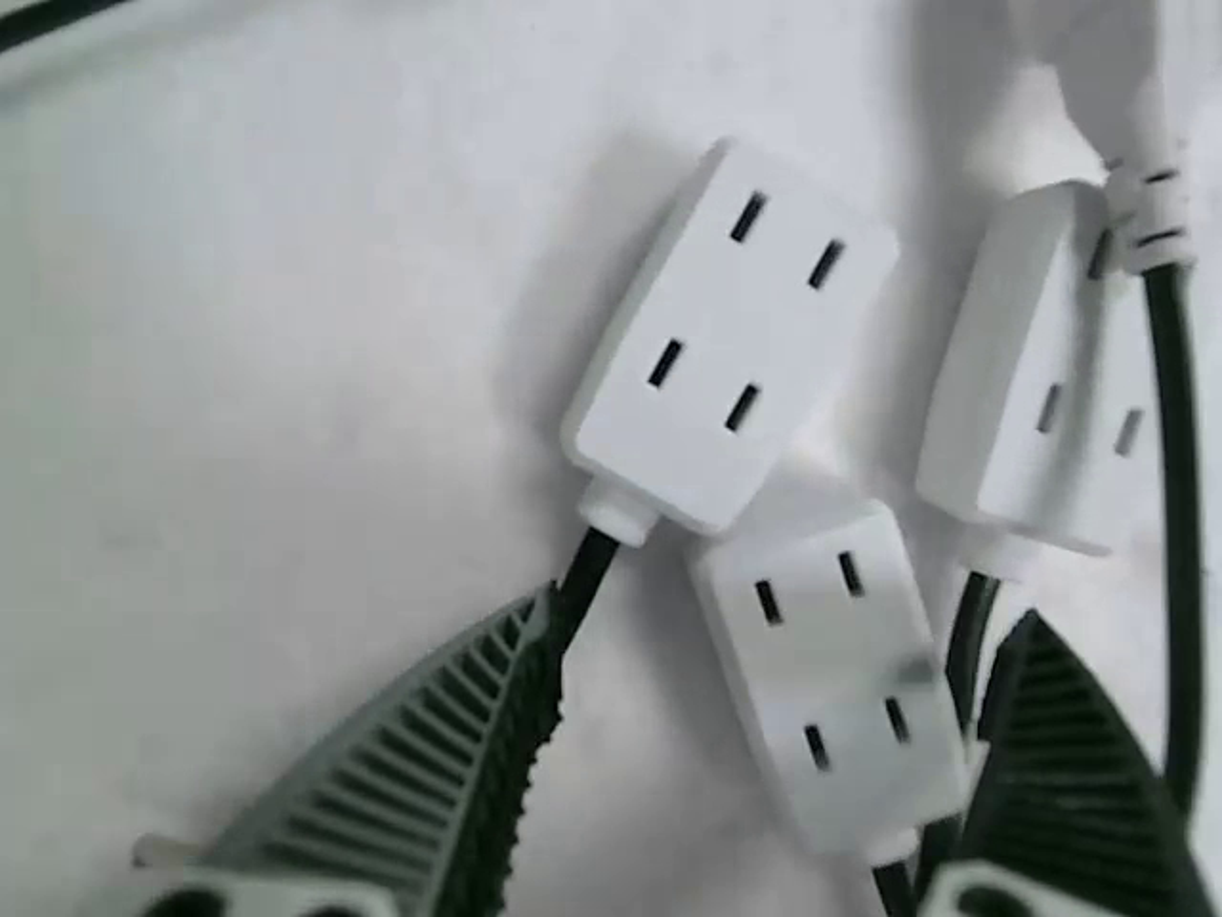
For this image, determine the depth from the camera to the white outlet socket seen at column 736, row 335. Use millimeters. Close to 113 millimeters.
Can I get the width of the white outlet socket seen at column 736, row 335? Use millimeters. Something like 29 millimeters.
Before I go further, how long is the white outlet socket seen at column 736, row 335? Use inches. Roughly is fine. It comes to about 2 inches.
